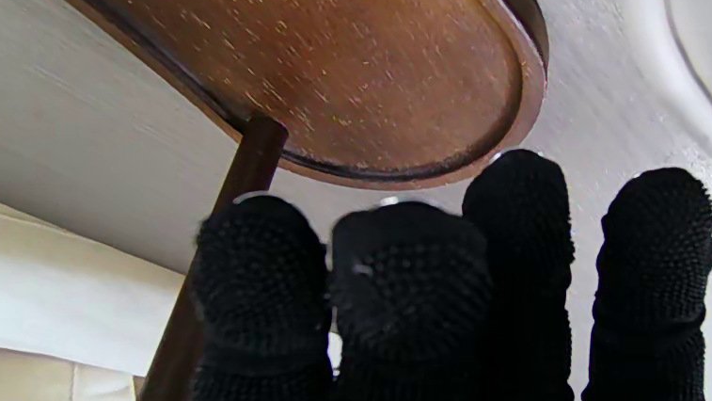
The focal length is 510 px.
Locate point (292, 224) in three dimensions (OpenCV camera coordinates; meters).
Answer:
(-0.009, 0.004, 0.085)

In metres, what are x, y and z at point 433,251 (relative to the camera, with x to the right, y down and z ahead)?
(0.011, 0.007, 0.068)

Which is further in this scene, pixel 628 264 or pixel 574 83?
pixel 574 83

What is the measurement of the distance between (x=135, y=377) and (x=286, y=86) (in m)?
0.244

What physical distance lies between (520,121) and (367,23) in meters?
0.058

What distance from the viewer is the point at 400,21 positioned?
152 millimetres

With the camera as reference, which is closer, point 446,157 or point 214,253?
point 214,253

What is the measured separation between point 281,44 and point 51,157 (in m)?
0.153

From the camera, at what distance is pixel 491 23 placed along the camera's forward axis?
0.473 feet

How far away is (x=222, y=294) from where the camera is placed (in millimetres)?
84

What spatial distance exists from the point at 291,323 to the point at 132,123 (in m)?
0.170

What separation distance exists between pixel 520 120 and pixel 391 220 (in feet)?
0.368

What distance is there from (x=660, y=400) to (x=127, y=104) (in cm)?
20.8

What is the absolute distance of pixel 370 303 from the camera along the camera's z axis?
0.235ft

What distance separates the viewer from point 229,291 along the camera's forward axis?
83 millimetres

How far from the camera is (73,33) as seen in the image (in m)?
0.193

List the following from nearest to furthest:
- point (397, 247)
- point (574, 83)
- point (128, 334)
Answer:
point (397, 247), point (574, 83), point (128, 334)

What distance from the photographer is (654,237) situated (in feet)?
0.297

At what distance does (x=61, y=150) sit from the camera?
0.847 feet

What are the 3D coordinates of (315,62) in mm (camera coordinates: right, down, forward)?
(-12, -43, 173)

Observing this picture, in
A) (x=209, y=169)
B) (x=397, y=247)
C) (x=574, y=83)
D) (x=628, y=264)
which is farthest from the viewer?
(x=209, y=169)

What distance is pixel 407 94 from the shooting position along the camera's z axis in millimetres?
175

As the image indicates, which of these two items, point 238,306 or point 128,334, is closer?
point 238,306
